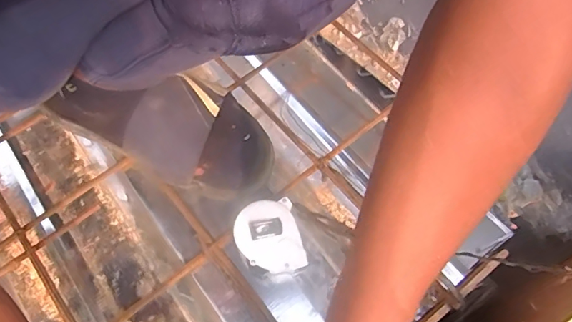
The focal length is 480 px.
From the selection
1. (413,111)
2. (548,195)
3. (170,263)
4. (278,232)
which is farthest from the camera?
(548,195)

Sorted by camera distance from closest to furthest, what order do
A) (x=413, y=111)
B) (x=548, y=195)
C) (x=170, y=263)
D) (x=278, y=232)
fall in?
(x=413, y=111), (x=278, y=232), (x=170, y=263), (x=548, y=195)

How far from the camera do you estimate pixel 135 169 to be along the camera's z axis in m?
0.54

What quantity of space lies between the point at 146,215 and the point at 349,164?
0.26 meters

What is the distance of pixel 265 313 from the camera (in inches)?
18.43

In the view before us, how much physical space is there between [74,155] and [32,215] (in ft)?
0.29

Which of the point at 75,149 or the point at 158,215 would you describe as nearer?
the point at 158,215

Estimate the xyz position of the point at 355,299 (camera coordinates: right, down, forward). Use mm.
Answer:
(41, 82, 282)

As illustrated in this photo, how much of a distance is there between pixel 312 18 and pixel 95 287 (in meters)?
0.45

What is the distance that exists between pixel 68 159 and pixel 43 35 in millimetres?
370

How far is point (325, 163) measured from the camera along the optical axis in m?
0.53

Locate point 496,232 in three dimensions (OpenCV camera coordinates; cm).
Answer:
(24.0, 8.1, 54.4)

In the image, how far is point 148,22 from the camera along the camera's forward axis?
0.865 feet

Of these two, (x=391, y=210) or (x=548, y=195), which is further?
(x=548, y=195)

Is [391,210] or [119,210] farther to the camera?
[119,210]

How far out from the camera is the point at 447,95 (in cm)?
23.9

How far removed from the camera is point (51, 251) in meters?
0.57

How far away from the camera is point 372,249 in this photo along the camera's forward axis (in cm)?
27.7

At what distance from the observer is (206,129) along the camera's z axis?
1.658 ft

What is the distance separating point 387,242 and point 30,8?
0.24 m

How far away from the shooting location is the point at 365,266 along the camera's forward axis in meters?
0.28

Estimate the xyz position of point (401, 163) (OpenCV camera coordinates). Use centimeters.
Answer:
(6.4, 0.1, 26.4)

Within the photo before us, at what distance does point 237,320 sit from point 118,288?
161mm
